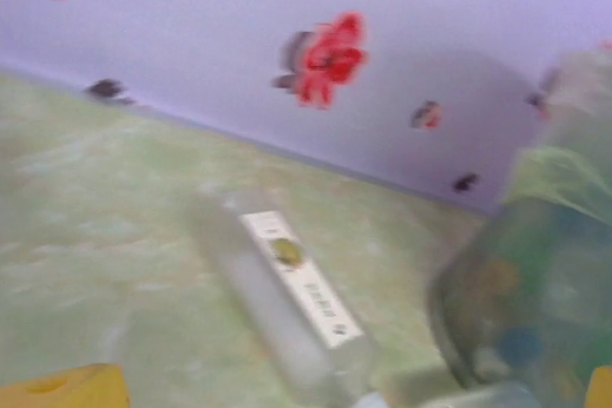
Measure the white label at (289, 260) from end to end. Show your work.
Physical size ≈ 12.1 cm
Edge pixels: (257, 213), (346, 341)
Apparent size = √((346 - 257)² + (341 - 213)²) = 156 px
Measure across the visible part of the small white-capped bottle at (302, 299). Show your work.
Physical size ≈ 6.5 cm
Edge pixels: (257, 328), (329, 283)
Apparent size = √((329 - 257)² + (328 - 283)²) = 85 px
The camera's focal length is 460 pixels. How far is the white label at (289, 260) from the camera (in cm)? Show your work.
Distance = focal length × physical size / apparent size = 460 × 12.1 / 156 = 35.7 cm
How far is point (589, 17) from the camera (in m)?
0.541
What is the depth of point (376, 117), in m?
0.579
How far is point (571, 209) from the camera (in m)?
0.341
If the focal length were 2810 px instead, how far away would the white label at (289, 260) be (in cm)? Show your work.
Distance = focal length × physical size / apparent size = 2810 × 12.1 / 156 = 218.0 cm
